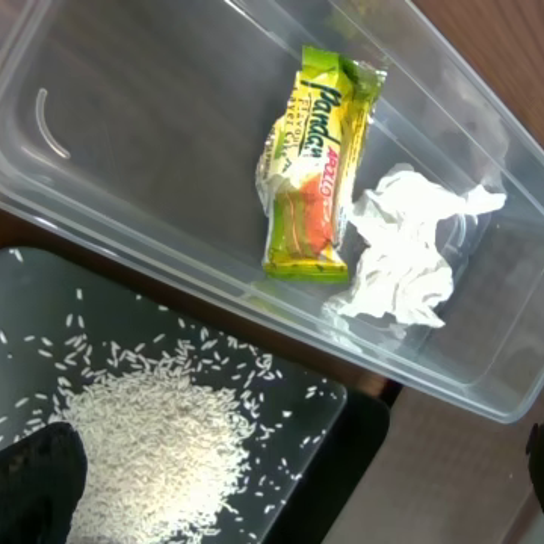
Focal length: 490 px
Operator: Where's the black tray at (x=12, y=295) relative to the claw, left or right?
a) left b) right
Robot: a
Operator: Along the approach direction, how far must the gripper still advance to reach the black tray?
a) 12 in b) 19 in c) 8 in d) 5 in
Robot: d
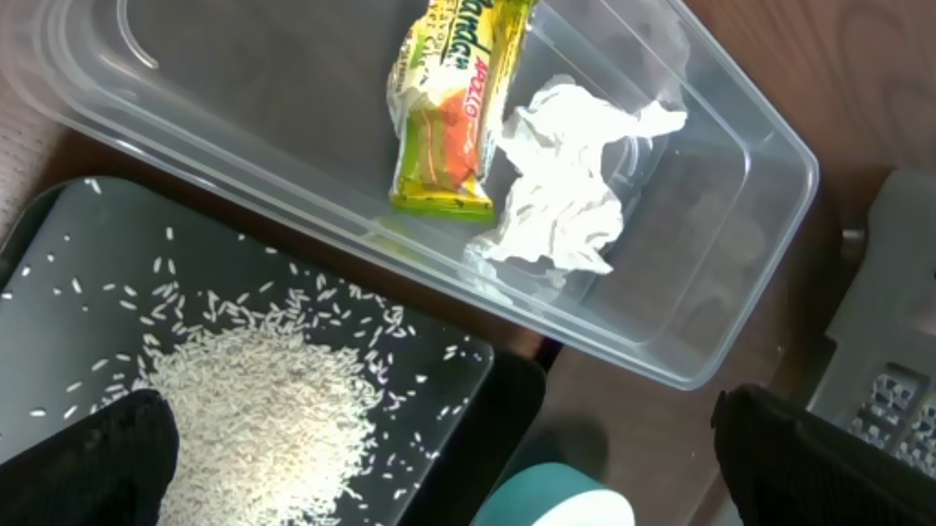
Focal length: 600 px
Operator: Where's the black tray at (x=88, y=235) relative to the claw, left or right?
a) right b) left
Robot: b
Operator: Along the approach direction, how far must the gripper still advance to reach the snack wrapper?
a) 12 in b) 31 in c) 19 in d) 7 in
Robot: d
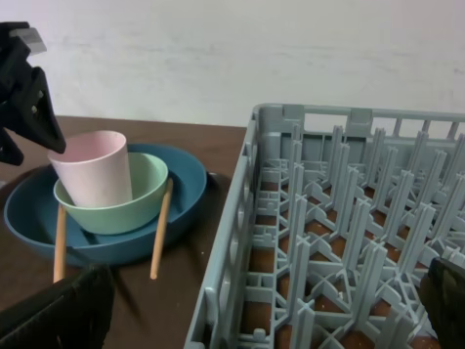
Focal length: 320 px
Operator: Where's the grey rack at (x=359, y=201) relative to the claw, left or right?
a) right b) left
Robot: a
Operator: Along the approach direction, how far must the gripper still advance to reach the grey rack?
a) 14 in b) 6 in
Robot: b
